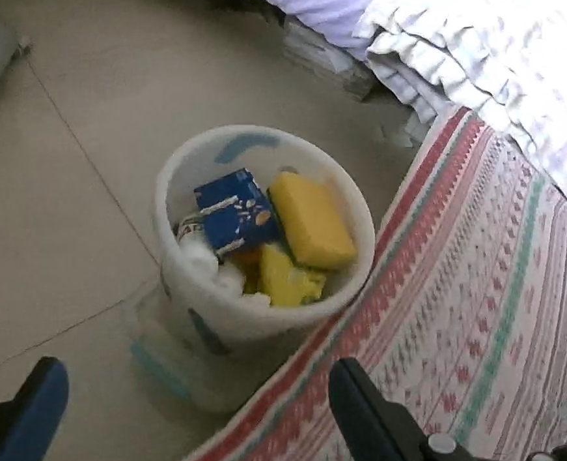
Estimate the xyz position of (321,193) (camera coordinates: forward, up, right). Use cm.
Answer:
(36.2, 3.4, 3.5)

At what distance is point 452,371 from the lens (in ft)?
0.918

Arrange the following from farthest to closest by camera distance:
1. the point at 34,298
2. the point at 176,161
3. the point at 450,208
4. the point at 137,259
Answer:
the point at 137,259
the point at 34,298
the point at 450,208
the point at 176,161

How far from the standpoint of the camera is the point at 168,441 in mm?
457

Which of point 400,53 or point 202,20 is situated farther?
point 202,20

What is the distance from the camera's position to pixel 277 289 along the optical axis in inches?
13.31

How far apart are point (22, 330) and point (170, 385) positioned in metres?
0.260

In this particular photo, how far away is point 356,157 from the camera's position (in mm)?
887

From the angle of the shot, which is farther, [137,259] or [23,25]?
[23,25]

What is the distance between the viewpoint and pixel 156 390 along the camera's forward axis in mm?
490

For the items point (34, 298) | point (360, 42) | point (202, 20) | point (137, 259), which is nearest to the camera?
point (34, 298)

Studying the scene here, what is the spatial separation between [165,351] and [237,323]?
0.513 ft

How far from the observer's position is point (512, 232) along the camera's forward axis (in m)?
0.403

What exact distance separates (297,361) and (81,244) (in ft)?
1.472

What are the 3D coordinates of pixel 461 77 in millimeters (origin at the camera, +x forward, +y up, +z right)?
(510, 218, 267)

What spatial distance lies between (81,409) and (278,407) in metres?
0.350

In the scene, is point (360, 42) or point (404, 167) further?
point (404, 167)

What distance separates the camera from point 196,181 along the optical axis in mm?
366

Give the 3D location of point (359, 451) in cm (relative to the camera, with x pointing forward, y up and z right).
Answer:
(8.7, -5.3, 2.1)

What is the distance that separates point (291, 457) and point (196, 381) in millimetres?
220

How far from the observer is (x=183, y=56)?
934 millimetres

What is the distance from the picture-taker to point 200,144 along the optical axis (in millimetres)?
332

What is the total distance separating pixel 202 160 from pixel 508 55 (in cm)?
47.8
